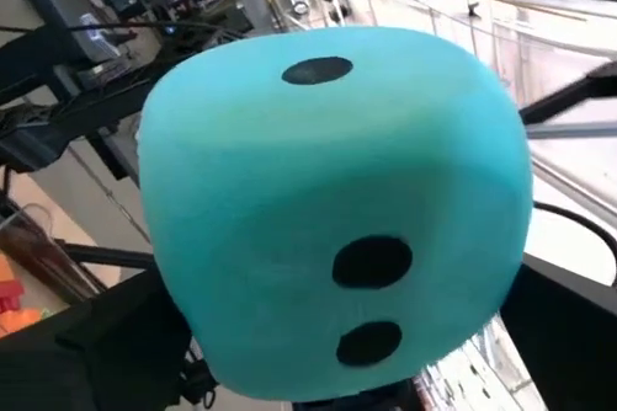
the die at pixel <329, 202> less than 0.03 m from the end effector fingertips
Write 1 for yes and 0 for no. 0
